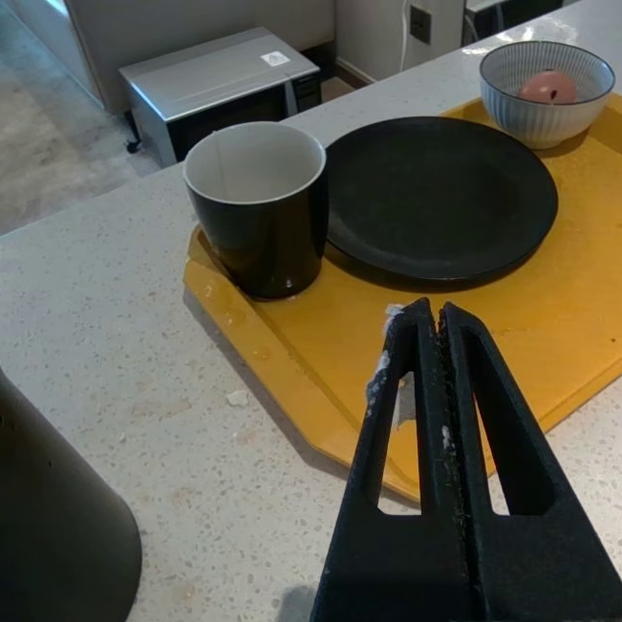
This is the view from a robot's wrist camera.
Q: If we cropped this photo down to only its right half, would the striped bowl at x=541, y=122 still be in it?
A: yes
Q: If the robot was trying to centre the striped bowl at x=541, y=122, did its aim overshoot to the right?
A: no
